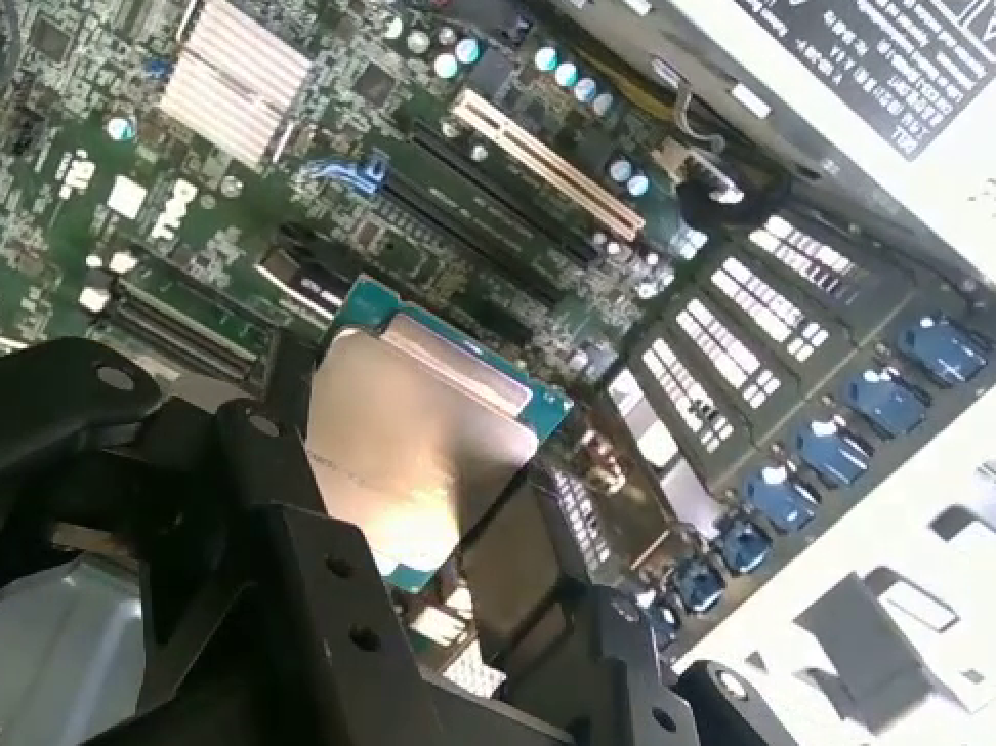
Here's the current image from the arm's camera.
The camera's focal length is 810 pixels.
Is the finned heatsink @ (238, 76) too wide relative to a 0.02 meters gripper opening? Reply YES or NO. YES.
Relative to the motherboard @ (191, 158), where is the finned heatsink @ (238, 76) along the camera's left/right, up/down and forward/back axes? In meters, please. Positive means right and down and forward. [0.022, -0.022, -0.021]
